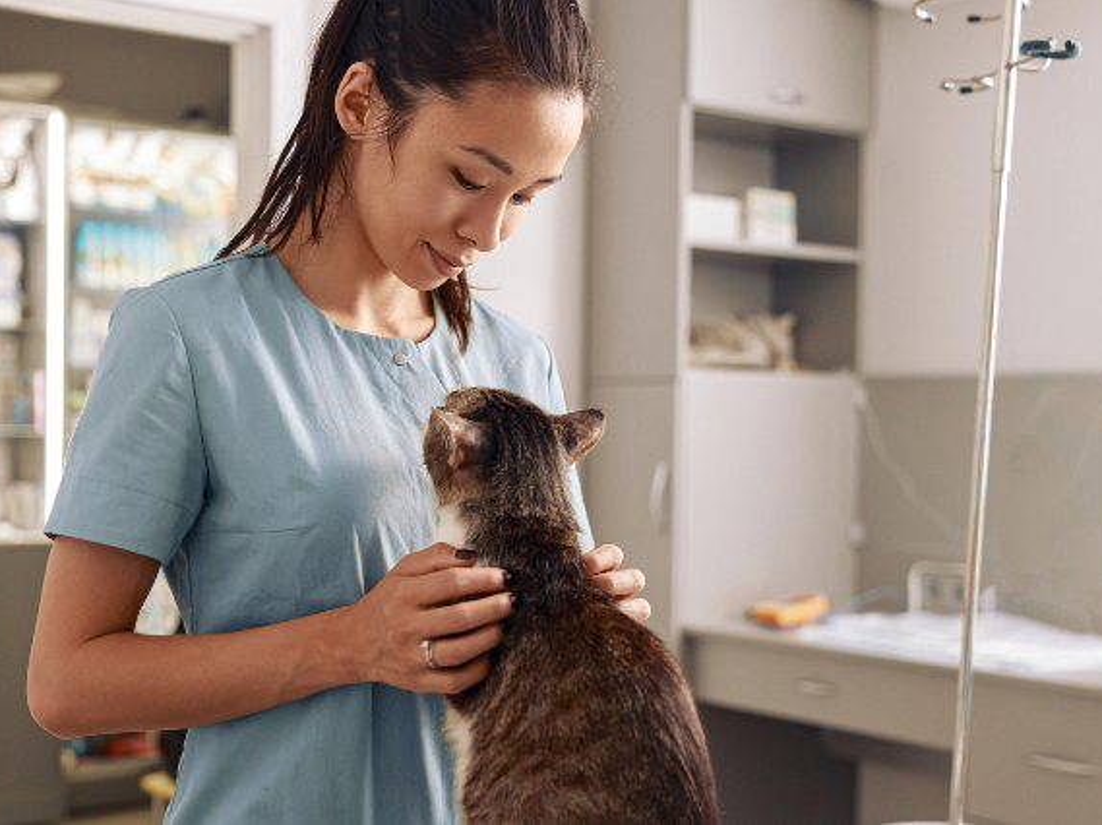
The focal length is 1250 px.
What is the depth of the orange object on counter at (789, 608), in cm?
295.0
